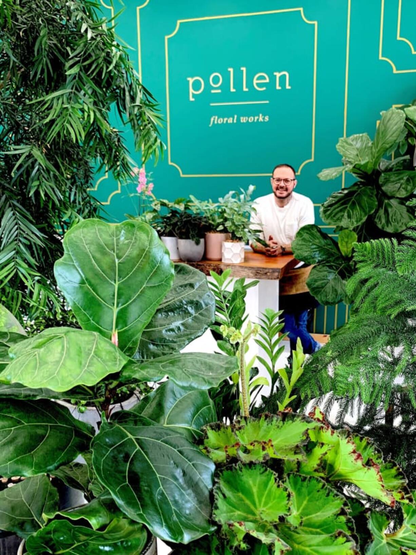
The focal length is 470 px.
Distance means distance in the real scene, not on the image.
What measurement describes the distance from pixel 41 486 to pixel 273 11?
454cm

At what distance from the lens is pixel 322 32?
13.2 feet

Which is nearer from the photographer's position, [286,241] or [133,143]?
[286,241]

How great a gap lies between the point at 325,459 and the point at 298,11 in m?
4.47

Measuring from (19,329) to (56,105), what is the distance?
688 millimetres

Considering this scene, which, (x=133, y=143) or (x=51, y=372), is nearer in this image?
(x=51, y=372)

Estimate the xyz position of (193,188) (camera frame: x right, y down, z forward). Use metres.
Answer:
(-0.15, -0.88, 4.64)

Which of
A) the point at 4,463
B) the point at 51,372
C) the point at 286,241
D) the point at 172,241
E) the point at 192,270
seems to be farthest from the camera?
the point at 286,241

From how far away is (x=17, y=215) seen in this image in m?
1.06

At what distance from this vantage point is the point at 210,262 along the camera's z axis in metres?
2.60

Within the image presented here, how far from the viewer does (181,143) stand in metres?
4.60

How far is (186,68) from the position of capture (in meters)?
4.49

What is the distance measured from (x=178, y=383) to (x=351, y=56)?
171 inches

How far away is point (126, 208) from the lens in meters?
4.89

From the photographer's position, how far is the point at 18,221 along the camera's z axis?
106cm

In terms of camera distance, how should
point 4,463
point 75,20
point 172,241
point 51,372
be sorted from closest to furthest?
point 51,372, point 4,463, point 75,20, point 172,241

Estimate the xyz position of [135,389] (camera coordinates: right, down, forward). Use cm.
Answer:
(-12, 18, 76)

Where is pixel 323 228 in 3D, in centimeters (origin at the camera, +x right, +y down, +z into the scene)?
(102, -43, 413)

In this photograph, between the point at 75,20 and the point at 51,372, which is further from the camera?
the point at 75,20

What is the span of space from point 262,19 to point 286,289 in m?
2.52

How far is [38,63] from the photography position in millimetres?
1052

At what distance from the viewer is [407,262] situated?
48cm

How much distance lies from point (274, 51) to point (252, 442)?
4420mm
